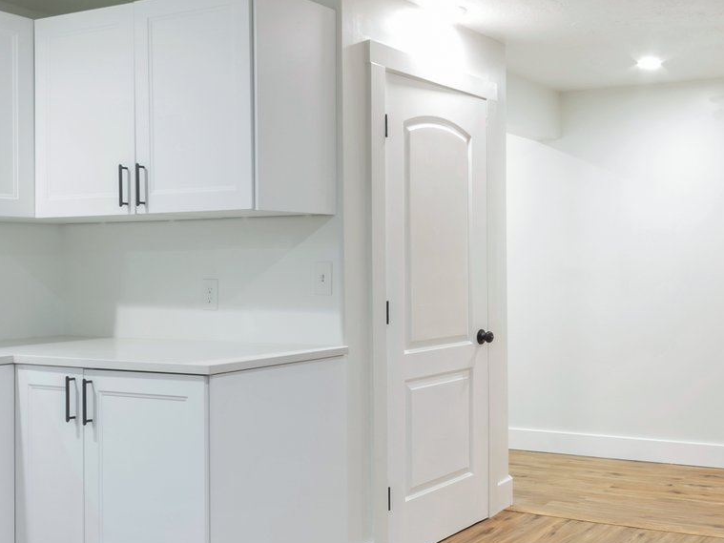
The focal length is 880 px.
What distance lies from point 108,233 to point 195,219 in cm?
57

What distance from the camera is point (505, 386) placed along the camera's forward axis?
13.7 feet

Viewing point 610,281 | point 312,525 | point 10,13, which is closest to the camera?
point 312,525

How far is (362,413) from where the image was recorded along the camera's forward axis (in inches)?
137

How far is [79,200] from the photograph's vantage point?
3.65 meters

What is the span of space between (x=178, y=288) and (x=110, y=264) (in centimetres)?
41

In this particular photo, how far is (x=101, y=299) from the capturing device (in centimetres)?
416

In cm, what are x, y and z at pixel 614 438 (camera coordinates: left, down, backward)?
(-158, 104, -531)

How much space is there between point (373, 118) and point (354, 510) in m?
1.50

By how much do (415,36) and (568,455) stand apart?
9.72 feet

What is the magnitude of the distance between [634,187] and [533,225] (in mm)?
747

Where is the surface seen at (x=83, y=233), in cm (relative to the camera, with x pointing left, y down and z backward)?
(114, -17, -424)

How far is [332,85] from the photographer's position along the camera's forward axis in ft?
11.2

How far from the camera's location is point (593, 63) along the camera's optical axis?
4625 millimetres

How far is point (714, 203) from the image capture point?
193 inches

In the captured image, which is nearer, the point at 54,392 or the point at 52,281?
the point at 54,392

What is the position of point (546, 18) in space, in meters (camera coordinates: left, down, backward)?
(-0.82, -1.12, -3.81)

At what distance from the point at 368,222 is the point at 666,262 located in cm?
241

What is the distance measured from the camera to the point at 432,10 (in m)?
3.81

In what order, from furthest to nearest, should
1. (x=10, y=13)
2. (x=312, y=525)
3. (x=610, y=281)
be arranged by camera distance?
1. (x=610, y=281)
2. (x=10, y=13)
3. (x=312, y=525)

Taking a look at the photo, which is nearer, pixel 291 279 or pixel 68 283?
pixel 291 279

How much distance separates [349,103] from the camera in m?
3.44

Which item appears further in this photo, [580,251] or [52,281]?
[580,251]
